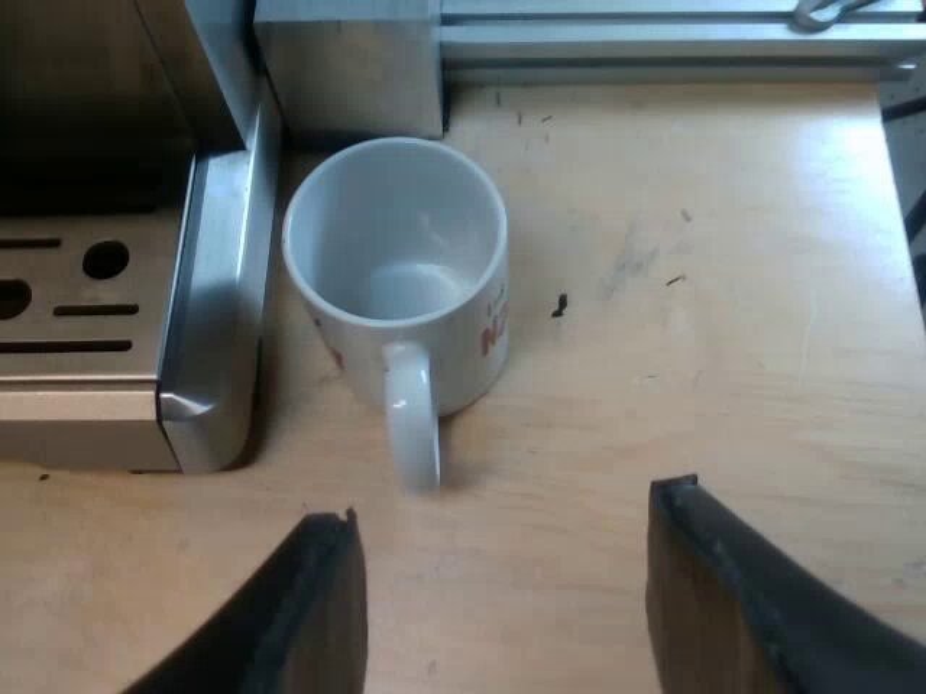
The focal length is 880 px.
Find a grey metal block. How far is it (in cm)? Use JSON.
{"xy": [355, 65], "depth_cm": 40.7}
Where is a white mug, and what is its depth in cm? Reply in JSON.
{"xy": [397, 224], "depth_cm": 37.7}
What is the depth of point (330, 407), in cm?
39.5
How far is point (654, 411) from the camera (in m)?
0.39
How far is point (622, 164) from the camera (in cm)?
44.6
